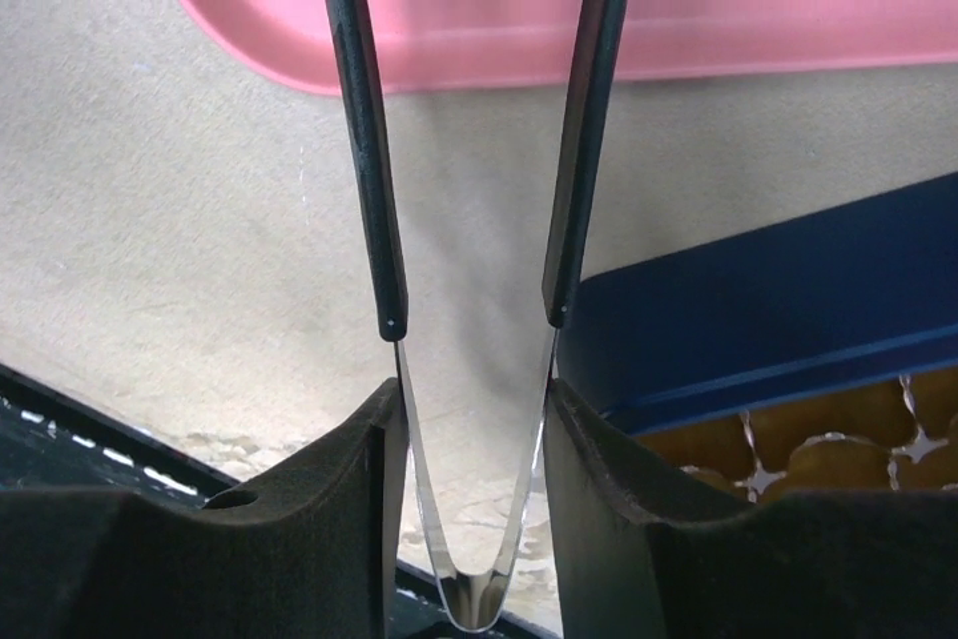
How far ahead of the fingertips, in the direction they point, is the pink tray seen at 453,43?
Approx. 2 inches.
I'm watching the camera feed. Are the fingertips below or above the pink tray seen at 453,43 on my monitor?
Below.
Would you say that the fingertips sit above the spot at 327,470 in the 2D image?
Yes.
